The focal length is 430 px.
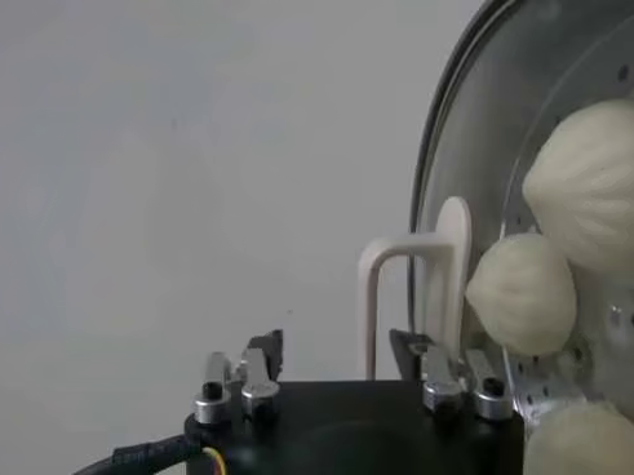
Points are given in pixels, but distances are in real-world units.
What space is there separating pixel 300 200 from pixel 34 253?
0.326m

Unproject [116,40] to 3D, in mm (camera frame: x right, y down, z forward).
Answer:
(-228, -223, 479)

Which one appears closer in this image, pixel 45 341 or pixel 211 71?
pixel 211 71

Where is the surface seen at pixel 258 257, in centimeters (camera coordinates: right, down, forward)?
(-7.0, 2.4, 51.4)

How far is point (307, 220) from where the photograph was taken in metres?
0.510

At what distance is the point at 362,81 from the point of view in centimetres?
49.2

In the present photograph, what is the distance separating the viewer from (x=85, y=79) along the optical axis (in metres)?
0.483

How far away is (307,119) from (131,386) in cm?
39.5

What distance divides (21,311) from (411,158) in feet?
1.670

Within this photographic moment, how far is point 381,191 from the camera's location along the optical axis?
1.671ft

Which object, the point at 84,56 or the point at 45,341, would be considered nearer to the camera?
the point at 84,56

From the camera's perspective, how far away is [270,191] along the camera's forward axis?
50.4 centimetres

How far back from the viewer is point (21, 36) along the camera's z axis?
475 millimetres

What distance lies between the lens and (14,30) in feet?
1.553

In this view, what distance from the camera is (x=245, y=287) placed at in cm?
51.8

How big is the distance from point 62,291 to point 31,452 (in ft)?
0.716
